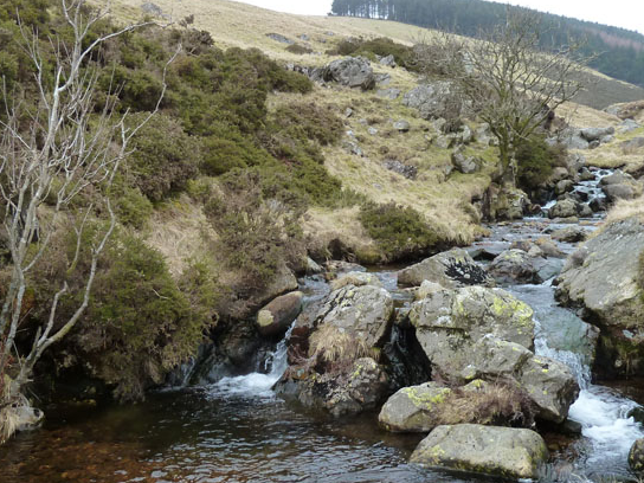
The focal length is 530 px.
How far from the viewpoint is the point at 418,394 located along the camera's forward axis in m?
9.54

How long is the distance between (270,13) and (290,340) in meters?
75.8

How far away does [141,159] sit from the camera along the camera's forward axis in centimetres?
1579

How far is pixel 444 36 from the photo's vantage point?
38.2m

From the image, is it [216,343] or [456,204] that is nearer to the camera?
[216,343]

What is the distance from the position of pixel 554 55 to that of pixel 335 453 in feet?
98.5

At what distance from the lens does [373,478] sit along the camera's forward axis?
7.65 m

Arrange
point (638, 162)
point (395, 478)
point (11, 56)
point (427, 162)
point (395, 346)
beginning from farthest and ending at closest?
point (638, 162) > point (427, 162) > point (11, 56) > point (395, 346) > point (395, 478)

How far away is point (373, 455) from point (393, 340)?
3634 mm

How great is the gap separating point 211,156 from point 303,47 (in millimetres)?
36092

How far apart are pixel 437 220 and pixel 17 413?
17.6 m

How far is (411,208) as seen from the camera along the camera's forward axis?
22.4 metres

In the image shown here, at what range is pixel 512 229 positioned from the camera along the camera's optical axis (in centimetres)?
2583

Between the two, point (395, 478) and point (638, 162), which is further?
point (638, 162)

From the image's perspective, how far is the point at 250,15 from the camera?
225 ft

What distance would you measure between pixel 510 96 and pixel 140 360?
2780 cm

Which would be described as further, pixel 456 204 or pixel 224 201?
pixel 456 204

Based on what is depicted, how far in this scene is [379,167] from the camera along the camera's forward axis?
29.4 meters

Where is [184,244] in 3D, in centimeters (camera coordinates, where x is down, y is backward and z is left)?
(8, -1409, 368)

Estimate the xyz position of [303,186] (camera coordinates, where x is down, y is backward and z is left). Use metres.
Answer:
(-2.40, -22.99, 0.79)

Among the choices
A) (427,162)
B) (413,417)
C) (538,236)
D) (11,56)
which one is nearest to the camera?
(413,417)

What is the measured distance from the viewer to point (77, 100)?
895cm

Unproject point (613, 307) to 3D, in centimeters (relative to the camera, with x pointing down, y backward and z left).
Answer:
(140, -1117, -621)
